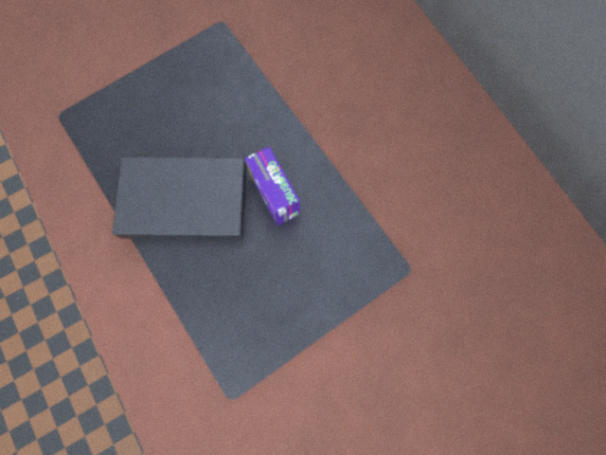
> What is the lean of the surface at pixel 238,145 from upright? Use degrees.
90°
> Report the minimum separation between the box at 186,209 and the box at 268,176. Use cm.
0.5 centimetres
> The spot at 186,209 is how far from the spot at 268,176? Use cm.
9.9 centimetres
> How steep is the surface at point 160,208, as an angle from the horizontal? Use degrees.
0°
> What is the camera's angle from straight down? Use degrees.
14°
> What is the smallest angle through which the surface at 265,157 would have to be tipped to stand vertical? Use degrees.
90°
